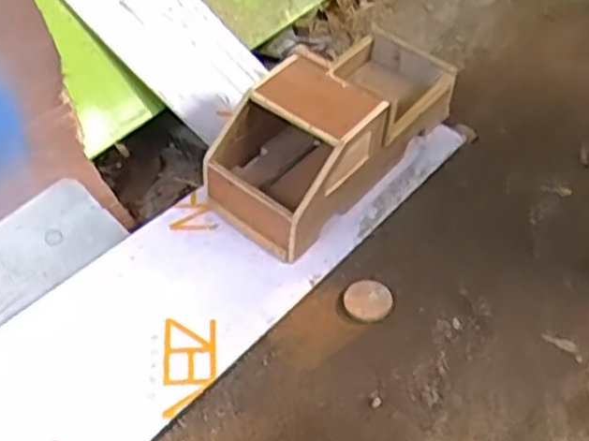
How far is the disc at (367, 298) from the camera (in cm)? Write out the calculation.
Endpoints: (342, 301), (393, 301)
Physical size ≈ 6.7 cm
Size in pixels = 393 - 342 = 51 px
Focal length ≈ 740 px
Depth = focal length × physical size / size in pixels = 740 × 6.7 / 51 = 97.2 cm
